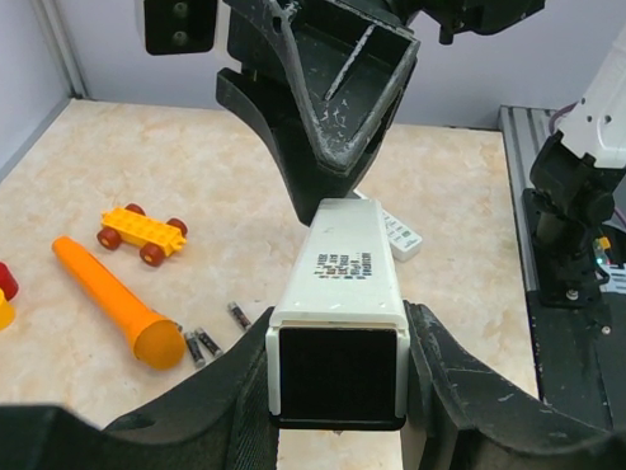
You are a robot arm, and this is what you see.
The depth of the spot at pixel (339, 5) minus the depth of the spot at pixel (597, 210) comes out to -294 mm.
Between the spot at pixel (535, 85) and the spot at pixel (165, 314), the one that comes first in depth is the spot at pixel (165, 314).
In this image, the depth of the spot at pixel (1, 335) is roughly 602 mm.
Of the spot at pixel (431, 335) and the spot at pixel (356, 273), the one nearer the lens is the spot at pixel (431, 335).
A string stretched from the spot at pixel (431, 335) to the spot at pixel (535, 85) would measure 852 mm.
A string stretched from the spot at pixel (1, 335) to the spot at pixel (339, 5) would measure 531 mm.
